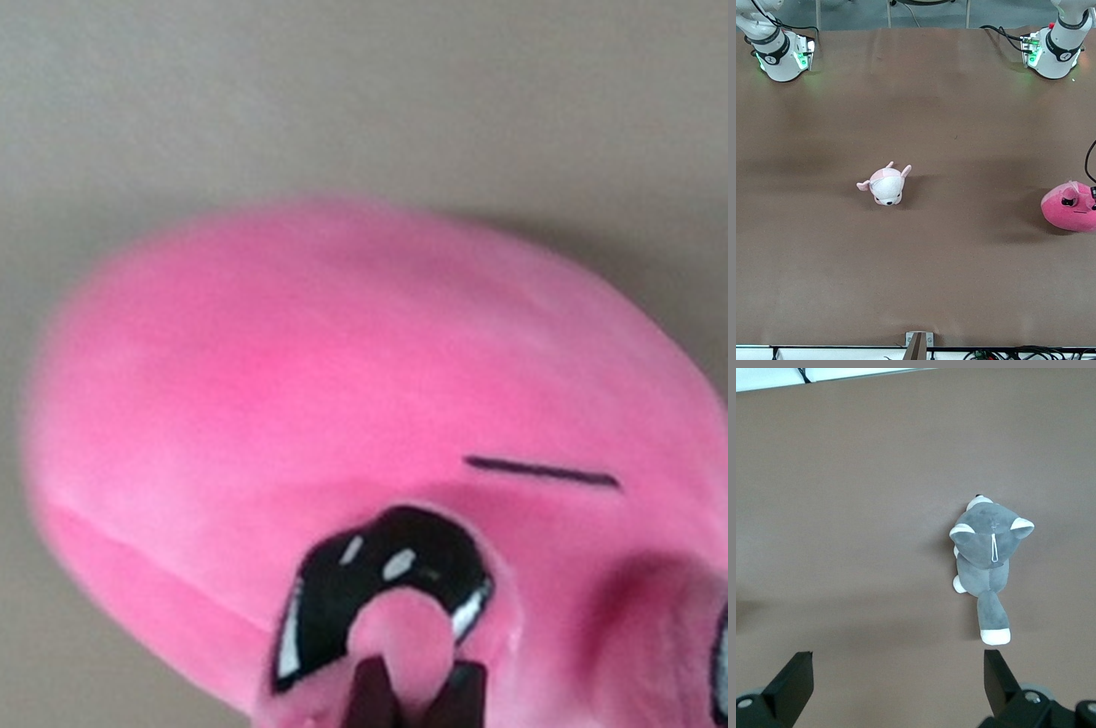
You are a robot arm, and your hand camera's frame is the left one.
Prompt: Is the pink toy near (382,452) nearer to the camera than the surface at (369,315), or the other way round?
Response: The pink toy near (382,452) is the nearer one.

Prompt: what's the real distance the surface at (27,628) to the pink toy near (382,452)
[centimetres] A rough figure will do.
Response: 23 cm

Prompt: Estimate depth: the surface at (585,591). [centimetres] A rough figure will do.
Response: It's 20 cm away.

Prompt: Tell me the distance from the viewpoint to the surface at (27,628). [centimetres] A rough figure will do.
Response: Maybe 40 cm.

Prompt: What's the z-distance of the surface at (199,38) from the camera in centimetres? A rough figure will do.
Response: The surface at (199,38) sits about 35 cm away.

